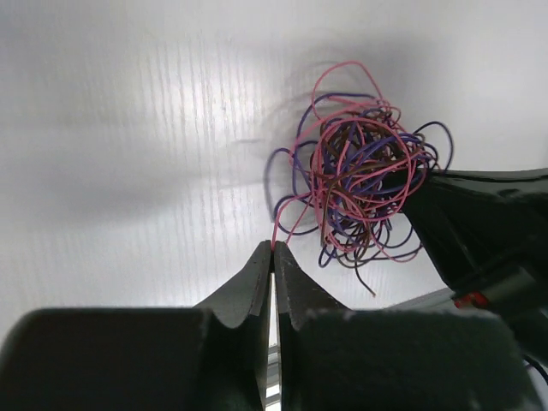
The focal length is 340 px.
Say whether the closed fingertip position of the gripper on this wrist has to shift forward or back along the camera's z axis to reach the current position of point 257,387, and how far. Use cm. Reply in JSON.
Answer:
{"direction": "back", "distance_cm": 8.6}

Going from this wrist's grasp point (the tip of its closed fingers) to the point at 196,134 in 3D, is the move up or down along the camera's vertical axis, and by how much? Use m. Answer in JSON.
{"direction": "up", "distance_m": 0.062}

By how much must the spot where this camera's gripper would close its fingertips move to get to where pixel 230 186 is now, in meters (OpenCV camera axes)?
(-0.019, -0.034, 0.057)

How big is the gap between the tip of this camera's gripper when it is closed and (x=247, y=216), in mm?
70

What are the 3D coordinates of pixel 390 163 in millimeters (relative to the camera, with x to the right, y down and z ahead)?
(72, -29, 190)

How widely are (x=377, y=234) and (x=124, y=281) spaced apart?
184 millimetres

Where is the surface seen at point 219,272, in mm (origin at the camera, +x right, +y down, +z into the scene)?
(-30, 39, 222)

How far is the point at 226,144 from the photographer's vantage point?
19.7 centimetres

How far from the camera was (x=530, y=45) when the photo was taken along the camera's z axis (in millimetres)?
273

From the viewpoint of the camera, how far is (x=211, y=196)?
20.4cm

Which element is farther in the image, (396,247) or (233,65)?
(396,247)

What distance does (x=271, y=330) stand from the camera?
0.091m

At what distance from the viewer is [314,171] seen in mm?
202

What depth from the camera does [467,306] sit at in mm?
175

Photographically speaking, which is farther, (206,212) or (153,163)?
(206,212)

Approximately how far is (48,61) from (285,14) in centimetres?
12.3

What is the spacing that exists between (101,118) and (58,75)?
0.081 ft

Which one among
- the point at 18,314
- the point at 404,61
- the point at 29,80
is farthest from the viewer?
the point at 404,61

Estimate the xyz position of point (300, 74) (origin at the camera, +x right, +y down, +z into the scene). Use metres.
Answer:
(0.022, -0.084, 0.202)

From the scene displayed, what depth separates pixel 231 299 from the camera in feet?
0.275

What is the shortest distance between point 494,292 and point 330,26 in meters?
0.173

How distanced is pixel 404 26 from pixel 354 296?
20.6 centimetres

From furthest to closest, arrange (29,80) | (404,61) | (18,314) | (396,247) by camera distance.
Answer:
(396,247)
(404,61)
(18,314)
(29,80)

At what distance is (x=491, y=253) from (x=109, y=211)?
0.654 ft

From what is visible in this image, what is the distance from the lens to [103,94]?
16.6 centimetres

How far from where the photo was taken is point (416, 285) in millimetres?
308
